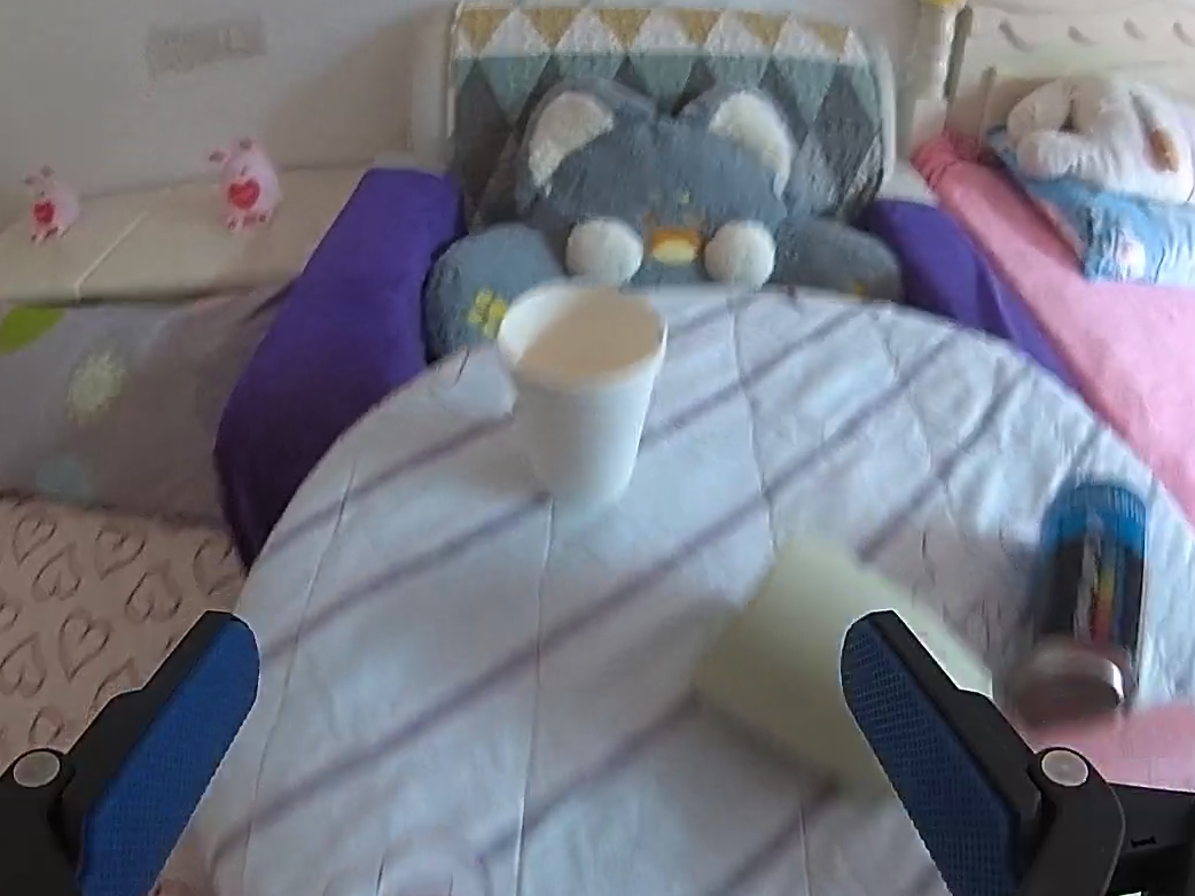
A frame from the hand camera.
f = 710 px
Width-wise, the white paper cup comes in at 6.0cm.
For the white paper cup versus the blue-and-black can, closer to the camera is the blue-and-black can.
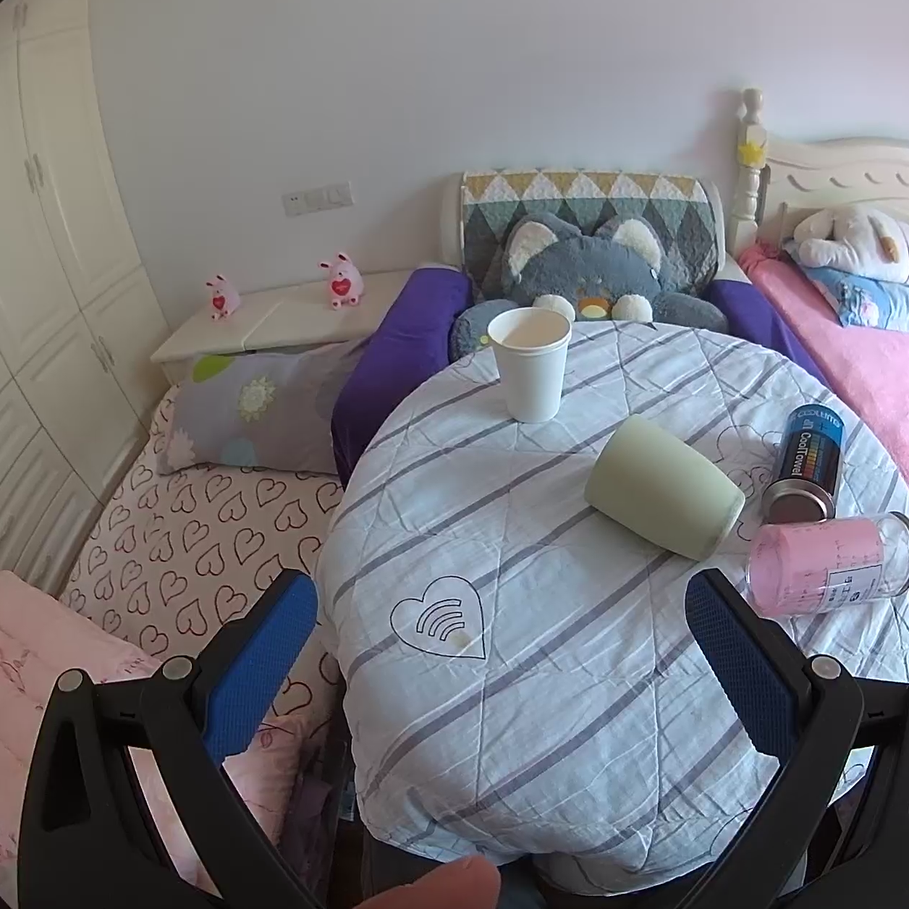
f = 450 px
For the blue-and-black can versus the white nightstand, closer to the camera is the blue-and-black can.
